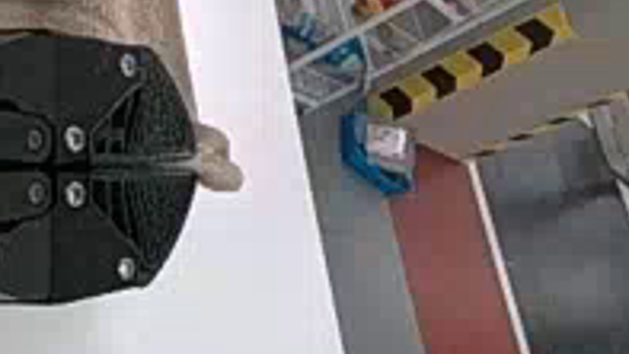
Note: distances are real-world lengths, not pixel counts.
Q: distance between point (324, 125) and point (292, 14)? ~0.41 m
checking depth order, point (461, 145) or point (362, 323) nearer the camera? point (362, 323)
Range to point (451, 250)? ~2.89 m
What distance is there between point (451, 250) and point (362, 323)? ~0.85 m
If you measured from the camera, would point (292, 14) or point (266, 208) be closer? point (266, 208)
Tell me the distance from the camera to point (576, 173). ~5.15 m
